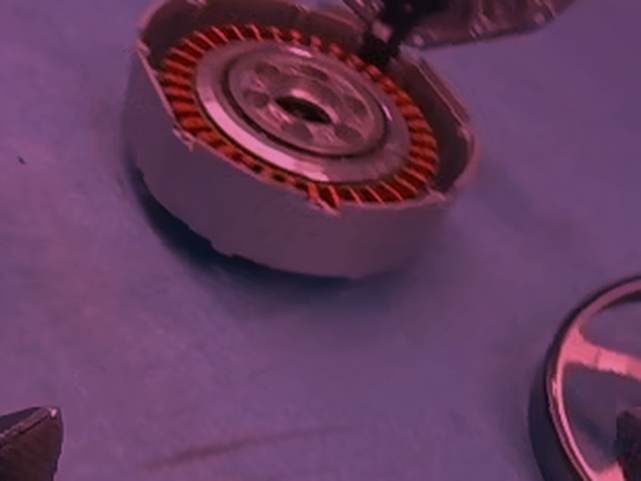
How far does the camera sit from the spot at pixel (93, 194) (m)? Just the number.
0.206
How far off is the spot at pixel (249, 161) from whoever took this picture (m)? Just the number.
0.196
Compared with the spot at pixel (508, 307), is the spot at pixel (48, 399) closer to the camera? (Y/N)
Y
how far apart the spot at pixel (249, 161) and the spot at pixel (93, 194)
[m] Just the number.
0.043
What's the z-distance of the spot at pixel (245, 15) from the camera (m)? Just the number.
0.240
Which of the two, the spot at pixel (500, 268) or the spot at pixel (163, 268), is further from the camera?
spot at pixel (500, 268)
